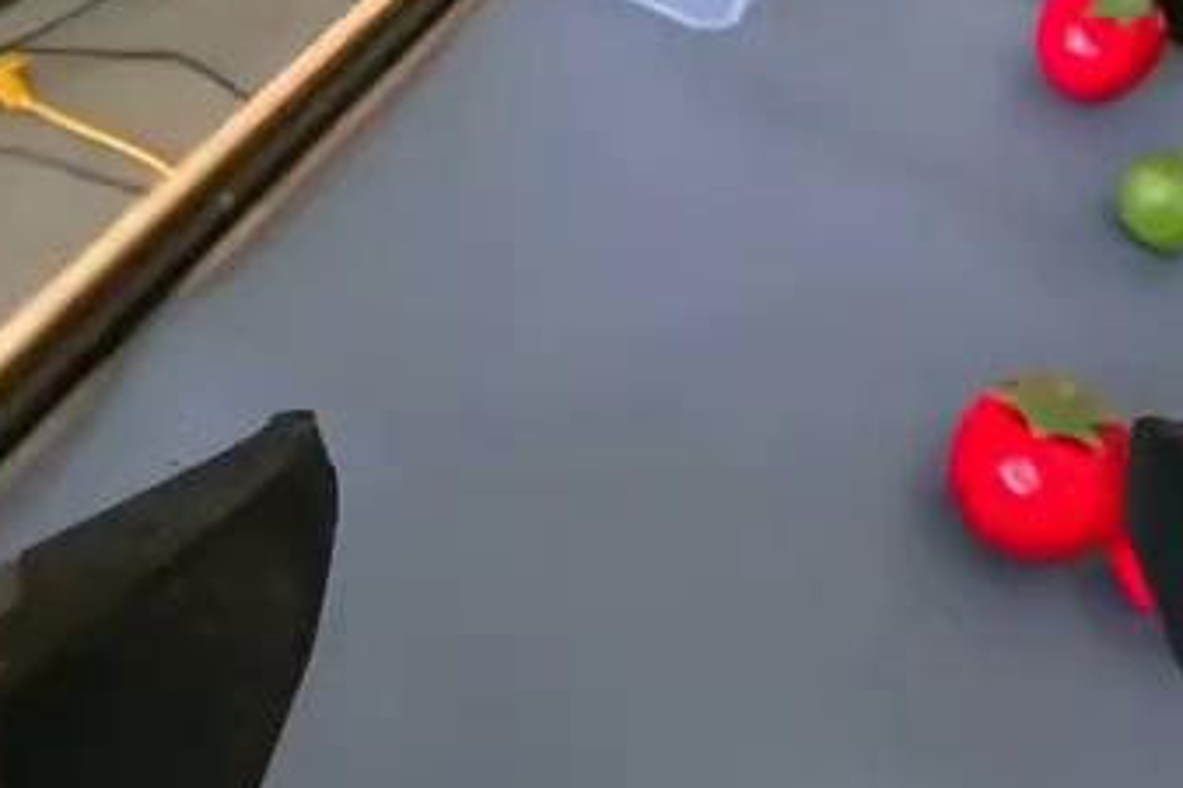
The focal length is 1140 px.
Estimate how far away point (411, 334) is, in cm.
45.9
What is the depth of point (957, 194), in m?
0.579
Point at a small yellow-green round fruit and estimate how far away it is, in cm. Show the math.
Position in the image: (1167, 187)
Edges: (1169, 155), (1169, 253)
Apparent span = 253 − 155 = 98 px
Physical span ≈ 4.9 cm
Distance = focal length × physical span ÷ apparent span = 1140 × 4.9 ÷ 98 = 57.0 cm
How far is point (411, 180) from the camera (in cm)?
51.6
